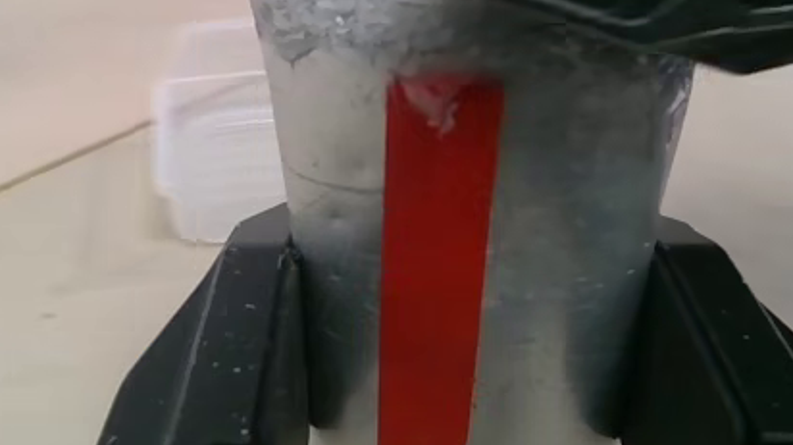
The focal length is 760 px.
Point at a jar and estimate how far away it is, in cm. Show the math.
Pixel: (447, 349)
Edge pixels: (292, 222), (660, 190)
Size in pixels = √((660 − 292)² + (222 − 190)²) = 369 px
Real size ≈ 3.6 cm
Distance from the camera = focal length × real size ÷ size in pixels = 760 × 3.6 ÷ 369 = 7.4 cm
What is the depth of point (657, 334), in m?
0.076
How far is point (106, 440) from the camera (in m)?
0.061
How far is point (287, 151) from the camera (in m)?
0.074
